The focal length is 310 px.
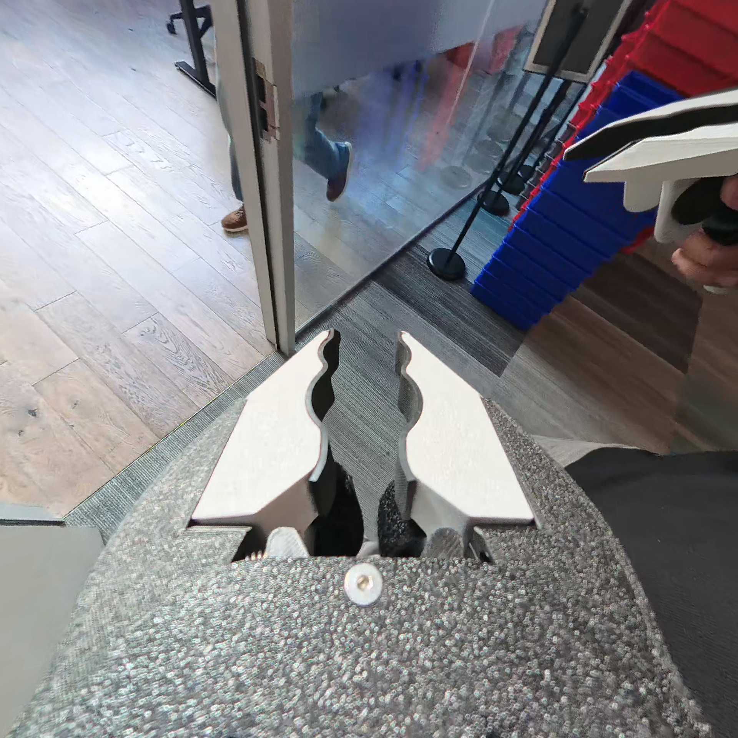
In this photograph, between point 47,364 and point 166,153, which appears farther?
point 166,153

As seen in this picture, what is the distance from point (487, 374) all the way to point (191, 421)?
4.529 feet

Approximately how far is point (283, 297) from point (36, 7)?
11.106ft

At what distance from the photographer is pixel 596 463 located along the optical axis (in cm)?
29.3

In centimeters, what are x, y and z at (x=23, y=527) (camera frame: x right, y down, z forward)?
(-81.1, 37.3, 72.6)

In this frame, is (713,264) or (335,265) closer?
(713,264)

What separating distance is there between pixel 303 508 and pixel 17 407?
1616 mm

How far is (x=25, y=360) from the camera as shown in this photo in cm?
117.7

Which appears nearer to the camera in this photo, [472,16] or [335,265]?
[472,16]

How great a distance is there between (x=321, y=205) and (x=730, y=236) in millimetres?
1082

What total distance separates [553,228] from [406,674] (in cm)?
166.6

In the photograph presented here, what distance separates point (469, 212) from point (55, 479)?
101.90 inches

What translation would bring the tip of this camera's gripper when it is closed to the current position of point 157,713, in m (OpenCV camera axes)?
(-0.026, 0.057, -0.115)

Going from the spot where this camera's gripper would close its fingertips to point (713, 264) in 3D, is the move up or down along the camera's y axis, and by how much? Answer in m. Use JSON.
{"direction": "up", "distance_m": 0.056}

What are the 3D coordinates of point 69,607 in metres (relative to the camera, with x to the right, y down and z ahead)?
(-0.701, 0.560, 0.725)

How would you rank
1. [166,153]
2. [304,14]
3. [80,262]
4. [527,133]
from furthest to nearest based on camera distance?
[527,133]
[166,153]
[80,262]
[304,14]

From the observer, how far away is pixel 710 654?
161mm

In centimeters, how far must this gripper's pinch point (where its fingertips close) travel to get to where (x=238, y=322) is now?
143.5

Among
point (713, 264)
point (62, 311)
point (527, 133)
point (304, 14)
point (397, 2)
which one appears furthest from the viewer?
point (527, 133)

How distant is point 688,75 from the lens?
127.8 cm

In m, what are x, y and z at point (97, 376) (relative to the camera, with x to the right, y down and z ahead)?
(-1.056, 0.028, 1.206)

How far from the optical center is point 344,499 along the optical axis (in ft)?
0.314

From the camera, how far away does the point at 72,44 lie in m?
2.122

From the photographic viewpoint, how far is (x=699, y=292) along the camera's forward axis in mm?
2353

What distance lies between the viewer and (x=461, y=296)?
1.820 meters

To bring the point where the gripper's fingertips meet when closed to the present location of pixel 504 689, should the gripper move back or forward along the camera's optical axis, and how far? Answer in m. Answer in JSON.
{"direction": "back", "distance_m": 0.113}

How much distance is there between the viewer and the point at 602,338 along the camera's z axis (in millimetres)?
1907
